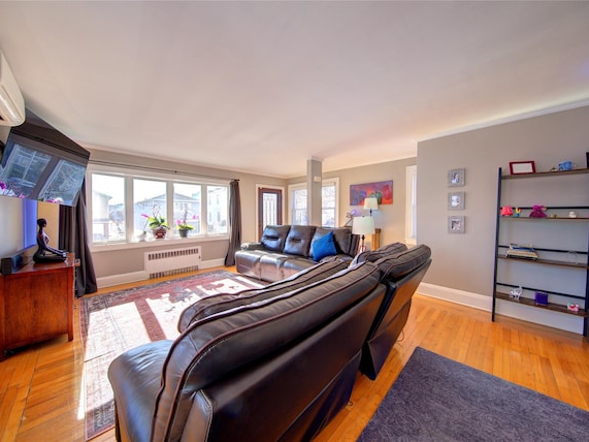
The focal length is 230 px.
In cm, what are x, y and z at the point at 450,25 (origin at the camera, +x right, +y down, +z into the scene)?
(90, -113, 132)

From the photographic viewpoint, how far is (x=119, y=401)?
918mm

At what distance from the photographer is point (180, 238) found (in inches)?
175

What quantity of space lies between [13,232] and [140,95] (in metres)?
1.91

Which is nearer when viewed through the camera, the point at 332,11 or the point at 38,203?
the point at 332,11

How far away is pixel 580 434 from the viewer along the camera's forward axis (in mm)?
1253

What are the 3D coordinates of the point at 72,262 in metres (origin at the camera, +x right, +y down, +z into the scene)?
(-2.14, 0.40, 2.21)

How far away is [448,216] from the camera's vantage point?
3070 mm

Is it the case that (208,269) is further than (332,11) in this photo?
Yes

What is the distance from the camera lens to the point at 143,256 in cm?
400

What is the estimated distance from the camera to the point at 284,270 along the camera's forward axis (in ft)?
11.2

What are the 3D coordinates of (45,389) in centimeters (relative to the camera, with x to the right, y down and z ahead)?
(-170, 115, 156)

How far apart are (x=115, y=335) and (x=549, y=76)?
14.6 feet

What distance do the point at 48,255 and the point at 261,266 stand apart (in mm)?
2409

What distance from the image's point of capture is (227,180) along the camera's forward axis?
16.8 feet

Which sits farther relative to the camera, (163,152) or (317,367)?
(163,152)

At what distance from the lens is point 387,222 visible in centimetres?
450

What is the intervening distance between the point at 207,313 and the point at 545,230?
11.3 feet

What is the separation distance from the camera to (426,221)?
326cm

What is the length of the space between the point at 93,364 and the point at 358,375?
6.87 feet

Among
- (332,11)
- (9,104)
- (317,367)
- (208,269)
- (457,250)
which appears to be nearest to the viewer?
(317,367)

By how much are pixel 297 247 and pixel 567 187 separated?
324 centimetres

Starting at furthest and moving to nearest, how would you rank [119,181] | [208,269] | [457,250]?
[208,269]
[119,181]
[457,250]
